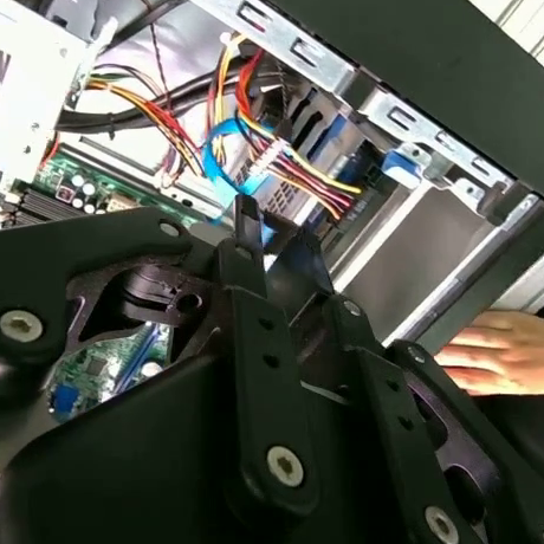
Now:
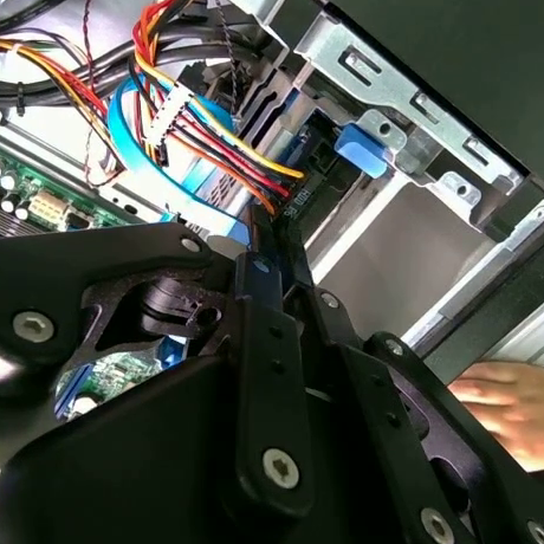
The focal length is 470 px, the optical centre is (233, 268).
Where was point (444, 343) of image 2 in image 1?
[458, 301]
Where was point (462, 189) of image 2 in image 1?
[471, 190]
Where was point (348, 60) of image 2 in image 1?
[393, 115]
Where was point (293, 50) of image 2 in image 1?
[356, 110]
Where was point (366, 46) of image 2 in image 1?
[405, 105]
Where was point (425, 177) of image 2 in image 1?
[443, 182]
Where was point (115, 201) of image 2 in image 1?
[174, 197]
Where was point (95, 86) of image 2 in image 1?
[172, 112]
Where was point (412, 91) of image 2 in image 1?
[436, 131]
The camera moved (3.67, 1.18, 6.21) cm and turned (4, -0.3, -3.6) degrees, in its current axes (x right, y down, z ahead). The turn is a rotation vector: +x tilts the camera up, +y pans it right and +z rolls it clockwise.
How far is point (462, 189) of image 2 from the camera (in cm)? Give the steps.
Same point in image 1: (471, 190)
Lens distortion: small
With the camera's turn undone = (471, 190) rotated by (-4, 0.3, 3.6) degrees = (476, 238)
Parallax in y = 238 - 189 = 49 px
Pixels from centre = 238 - 268 = -30 px
Depth = (focal length · move down - pixels from centre · move ahead) / parallax = (470 · 1.18 - (-30) · 6.21) / 49 = (554.6 - (-186.3)) / 49 = 740.9 / 49 = 15.1 cm
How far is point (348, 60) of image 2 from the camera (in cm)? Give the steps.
Same point in image 1: (393, 115)
Lens distortion: small
With the camera's turn undone = (393, 115) rotated by (-4, 0.3, 3.6) degrees = (401, 160)
Parallax in y = 160 - 60 = 100 px
Pixels from centre = 160 - 268 = -108 px
Depth = (focal length · move down - pixels from centre · move ahead) / parallax = (470 · 1.18 - (-108) · 6.21) / 100 = (554.6 - (-670.68)) / 100 = 1225.28 / 100 = 12.3 cm
